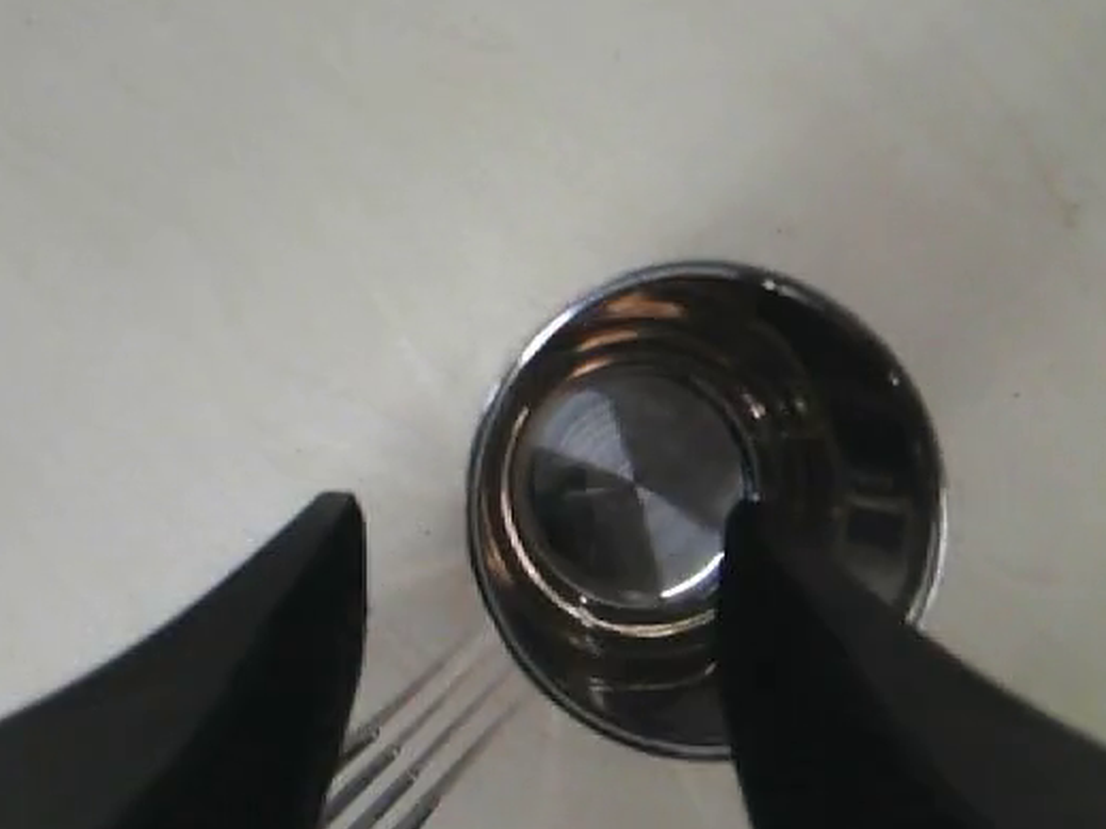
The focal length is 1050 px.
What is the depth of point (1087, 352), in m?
0.23
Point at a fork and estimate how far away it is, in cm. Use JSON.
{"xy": [454, 708], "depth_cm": 21.8}
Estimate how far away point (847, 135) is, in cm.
23.2
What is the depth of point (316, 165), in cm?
22.8
